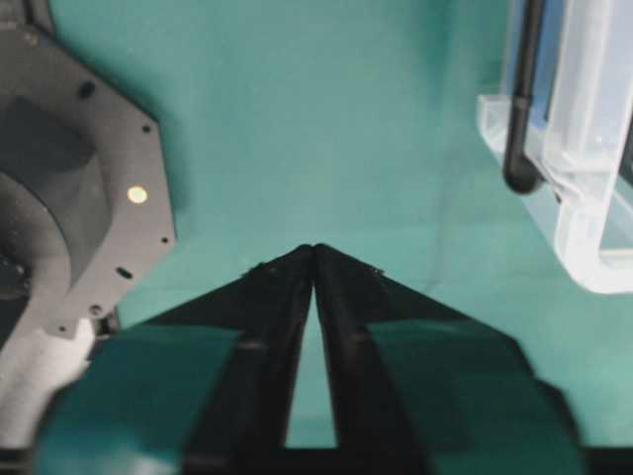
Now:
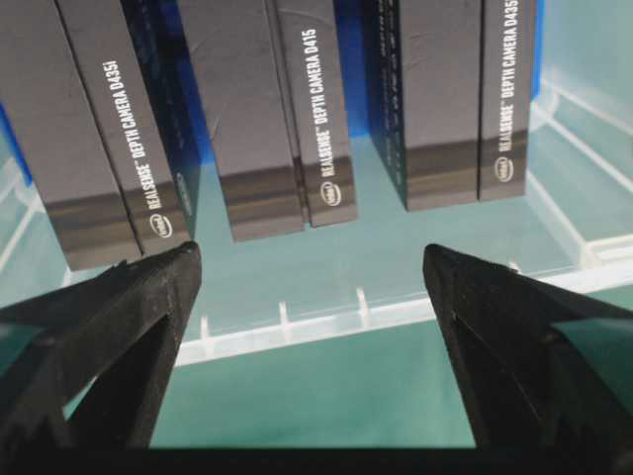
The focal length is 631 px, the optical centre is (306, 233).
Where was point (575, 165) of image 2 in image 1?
out of view
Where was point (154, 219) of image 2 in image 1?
out of view
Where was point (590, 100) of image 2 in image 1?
out of view
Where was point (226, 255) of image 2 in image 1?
out of view
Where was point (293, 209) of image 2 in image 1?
out of view
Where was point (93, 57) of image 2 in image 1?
out of view
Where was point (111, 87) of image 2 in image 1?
out of view
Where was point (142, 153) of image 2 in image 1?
out of view
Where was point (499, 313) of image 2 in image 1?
on the gripper
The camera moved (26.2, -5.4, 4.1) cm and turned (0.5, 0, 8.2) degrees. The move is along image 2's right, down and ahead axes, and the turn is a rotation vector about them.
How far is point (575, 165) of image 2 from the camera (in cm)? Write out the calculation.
Same point in image 1: out of view, so can't triangulate
Estimated depth: about 30.5 cm
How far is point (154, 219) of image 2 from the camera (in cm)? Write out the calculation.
Same point in image 1: out of view, so can't triangulate
Estimated depth: about 26.2 cm
